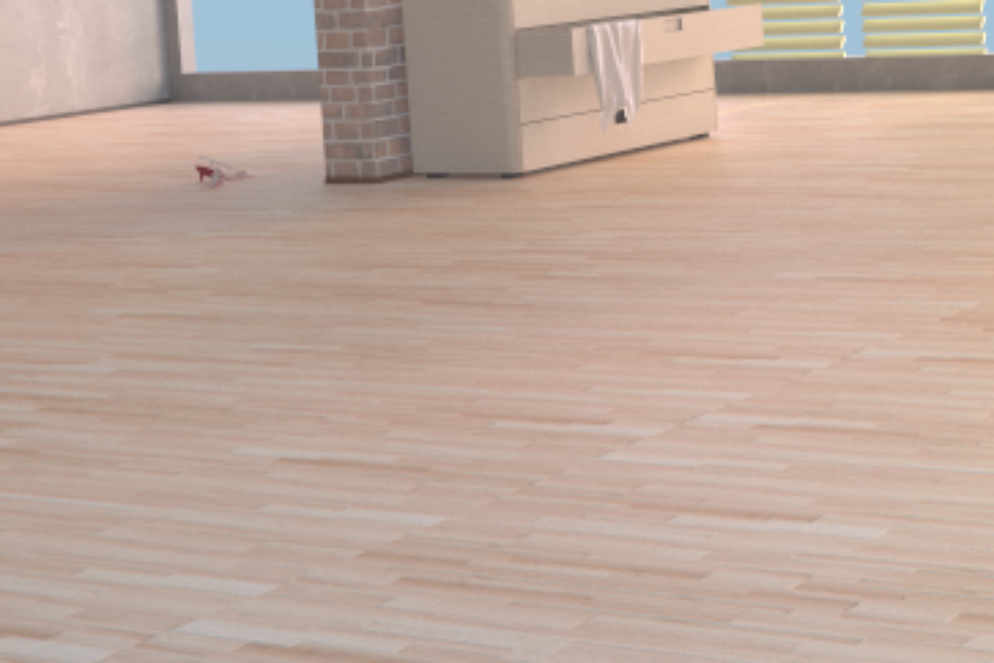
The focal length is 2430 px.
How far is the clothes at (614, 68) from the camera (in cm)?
744.8
